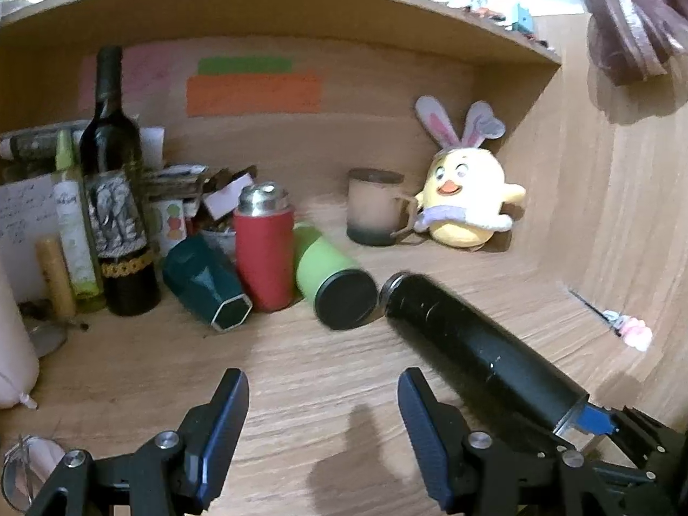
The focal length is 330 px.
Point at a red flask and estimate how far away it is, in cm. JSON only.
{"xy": [263, 214], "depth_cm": 30.3}
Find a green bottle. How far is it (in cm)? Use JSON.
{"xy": [73, 216], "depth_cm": 28.1}
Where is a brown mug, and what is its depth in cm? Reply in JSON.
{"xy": [383, 214], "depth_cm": 50.3}
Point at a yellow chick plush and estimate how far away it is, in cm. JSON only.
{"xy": [464, 194], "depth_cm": 48.2}
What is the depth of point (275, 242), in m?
0.32
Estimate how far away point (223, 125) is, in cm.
44.4
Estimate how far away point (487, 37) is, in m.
0.31
